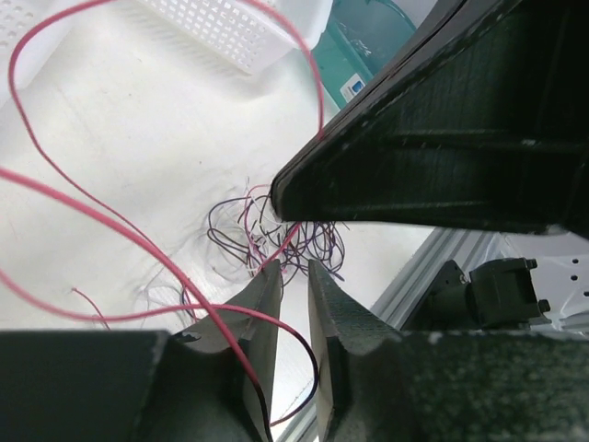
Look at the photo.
Tell which is farther away: point (537, 200) or point (232, 67).
point (232, 67)

Which one's further back, point (51, 303) or point (218, 283)?
point (218, 283)

depth of point (405, 114)
Give it in cm.
9.5 centimeters

Report the depth value at point (396, 306). Give it in cm.
48.6 centimeters

Has point (332, 236) got more than 20 centimeters of space between it and the camera?
yes

Point (537, 200) and point (396, 306): distance (cm)?
40.4 centimeters

